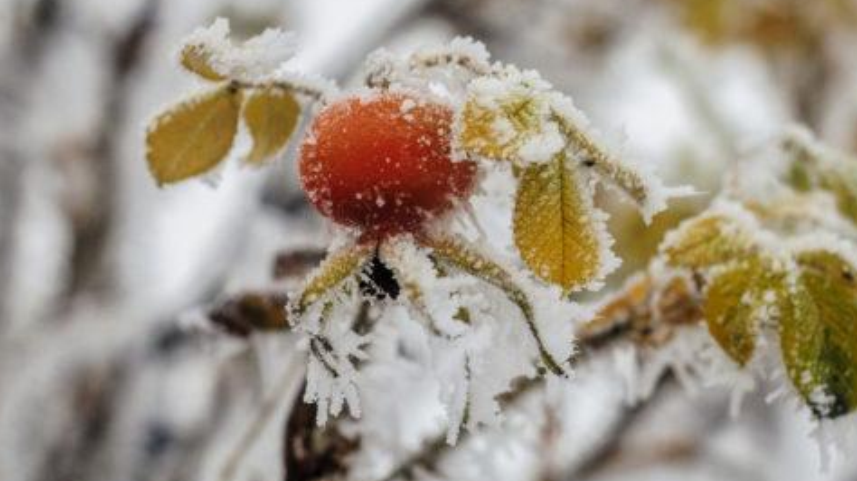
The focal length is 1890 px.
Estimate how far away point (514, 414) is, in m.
0.244
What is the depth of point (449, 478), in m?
0.239
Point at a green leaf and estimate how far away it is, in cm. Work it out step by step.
Location: (830, 333)
Edge pixels: (827, 252), (836, 416)
Apparent size = sqrt((836 - 827)^2 + (416 - 252)^2) = 164 px
Actual size ≈ 1.8 cm
Depth = focal length * actual size / apparent size = 1890 * 1.8 / 164 = 20.7 cm
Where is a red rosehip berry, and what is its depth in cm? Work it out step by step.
Location: (384, 163)
Edge pixels: (299, 160), (474, 169)
Apparent size = sqrt((474 - 299)^2 + (169 - 160)^2) = 175 px
Actual size ≈ 1.9 cm
Depth = focal length * actual size / apparent size = 1890 * 1.9 / 175 = 20.5 cm
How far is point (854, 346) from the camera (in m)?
0.210
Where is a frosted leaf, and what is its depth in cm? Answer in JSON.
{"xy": [825, 190], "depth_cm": 24.1}
